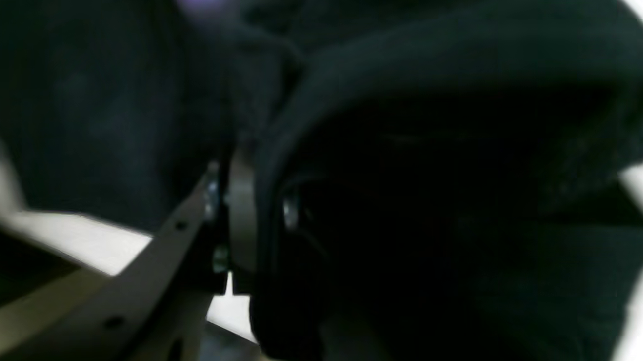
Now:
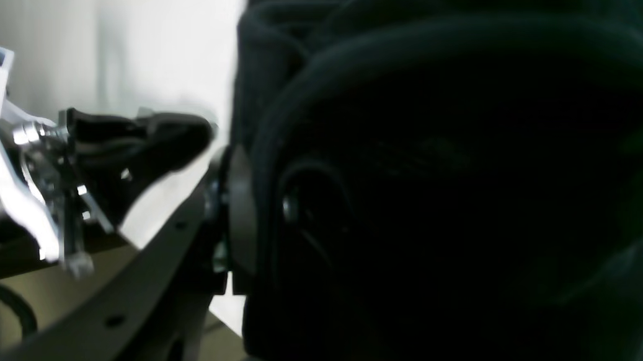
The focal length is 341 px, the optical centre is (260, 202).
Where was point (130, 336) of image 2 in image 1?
on the gripper
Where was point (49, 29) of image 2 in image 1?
out of view
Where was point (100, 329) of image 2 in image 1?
on the gripper
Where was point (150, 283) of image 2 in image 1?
on the gripper
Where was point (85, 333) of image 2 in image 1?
on the gripper
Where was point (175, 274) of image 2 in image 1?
on the gripper
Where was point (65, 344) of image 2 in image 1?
on the gripper
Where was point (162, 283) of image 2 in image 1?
on the gripper
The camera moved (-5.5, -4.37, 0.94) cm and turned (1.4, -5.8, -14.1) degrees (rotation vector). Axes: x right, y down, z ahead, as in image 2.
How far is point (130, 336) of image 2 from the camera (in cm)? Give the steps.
Match in image 1: it moves with the camera, so can't triangulate
Depth by eye ≈ 5.3 cm
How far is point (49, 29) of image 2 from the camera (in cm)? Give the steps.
Match in image 1: out of view, so can't triangulate
Depth by eye ≈ 39.4 cm
